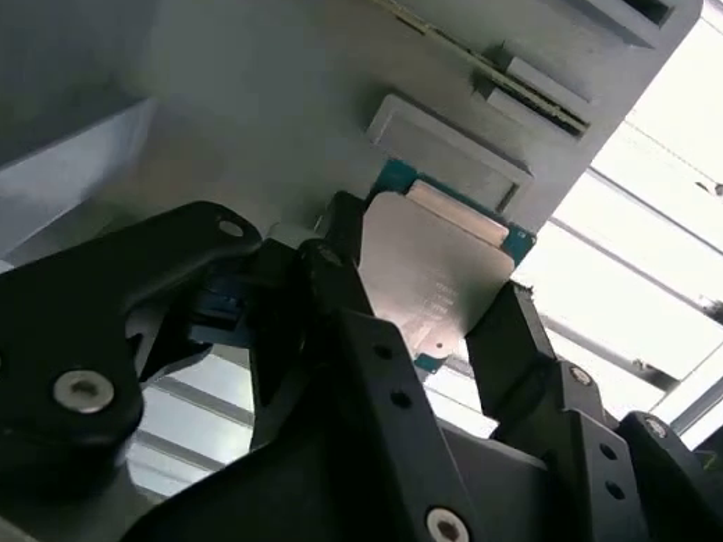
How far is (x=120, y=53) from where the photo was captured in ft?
0.607

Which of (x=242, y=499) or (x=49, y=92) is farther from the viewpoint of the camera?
(x=49, y=92)

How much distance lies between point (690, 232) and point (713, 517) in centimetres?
14.8

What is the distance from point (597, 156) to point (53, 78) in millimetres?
189

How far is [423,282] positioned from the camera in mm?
144

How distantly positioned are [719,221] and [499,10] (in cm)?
11.8

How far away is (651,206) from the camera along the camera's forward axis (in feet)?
0.664

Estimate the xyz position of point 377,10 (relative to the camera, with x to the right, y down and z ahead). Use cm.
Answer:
(0.5, -8.1, 17.3)

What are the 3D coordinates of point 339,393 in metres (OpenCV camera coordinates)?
(-0.003, 0.018, 0.080)

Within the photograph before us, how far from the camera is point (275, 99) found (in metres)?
0.188

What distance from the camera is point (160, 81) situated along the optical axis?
0.188 m

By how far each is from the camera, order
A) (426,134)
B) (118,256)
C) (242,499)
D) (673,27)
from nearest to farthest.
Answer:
(242,499) → (118,256) → (673,27) → (426,134)

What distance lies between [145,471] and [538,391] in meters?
0.239

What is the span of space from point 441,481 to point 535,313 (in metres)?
0.081

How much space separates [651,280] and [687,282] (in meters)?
0.015

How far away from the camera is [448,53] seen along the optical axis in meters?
0.177

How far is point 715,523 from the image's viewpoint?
86mm

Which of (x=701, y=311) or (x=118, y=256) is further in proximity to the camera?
(x=701, y=311)

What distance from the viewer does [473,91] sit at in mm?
181

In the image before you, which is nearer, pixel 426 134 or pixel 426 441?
pixel 426 441

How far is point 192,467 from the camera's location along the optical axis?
0.926ft

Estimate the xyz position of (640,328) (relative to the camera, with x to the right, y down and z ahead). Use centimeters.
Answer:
(11.9, 2.5, 22.7)

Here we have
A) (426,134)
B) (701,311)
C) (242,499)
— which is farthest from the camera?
(701,311)
